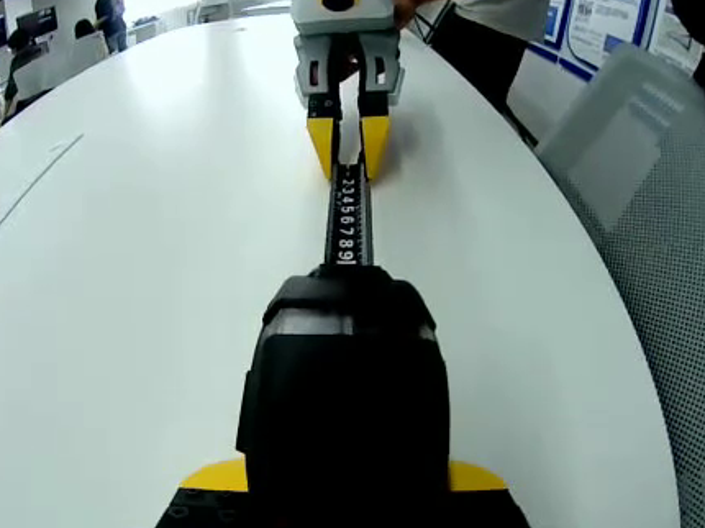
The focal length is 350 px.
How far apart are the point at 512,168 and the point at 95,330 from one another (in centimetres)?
36.2

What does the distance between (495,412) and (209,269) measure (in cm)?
17.1

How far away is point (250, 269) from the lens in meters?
0.190

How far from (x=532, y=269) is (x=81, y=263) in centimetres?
30.9

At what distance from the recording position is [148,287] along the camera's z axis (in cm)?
17.7

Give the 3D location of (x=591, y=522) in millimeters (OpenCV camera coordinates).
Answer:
(114, 117, 98)

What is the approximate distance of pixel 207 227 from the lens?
214 mm

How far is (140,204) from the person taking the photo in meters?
0.232

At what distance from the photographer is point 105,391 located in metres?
0.131

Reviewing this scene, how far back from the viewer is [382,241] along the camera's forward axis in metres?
0.214

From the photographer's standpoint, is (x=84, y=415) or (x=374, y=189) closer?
(x=84, y=415)

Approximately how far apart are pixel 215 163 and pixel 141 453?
23.3cm

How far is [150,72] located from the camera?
22.52 inches

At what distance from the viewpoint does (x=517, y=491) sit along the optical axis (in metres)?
0.113

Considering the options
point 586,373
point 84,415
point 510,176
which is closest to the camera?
point 84,415

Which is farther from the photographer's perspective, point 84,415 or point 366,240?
point 366,240

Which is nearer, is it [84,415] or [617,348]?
[84,415]

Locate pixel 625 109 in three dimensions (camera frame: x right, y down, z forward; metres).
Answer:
(0.304, -0.188, 0.271)

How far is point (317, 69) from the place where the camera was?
24.3 centimetres

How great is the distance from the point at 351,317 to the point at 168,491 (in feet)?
0.381

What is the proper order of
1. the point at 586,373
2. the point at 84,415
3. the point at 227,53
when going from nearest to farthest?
1. the point at 84,415
2. the point at 586,373
3. the point at 227,53

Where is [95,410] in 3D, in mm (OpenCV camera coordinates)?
(-126, 67, 122)

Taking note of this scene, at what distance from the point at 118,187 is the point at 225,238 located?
5.63 inches
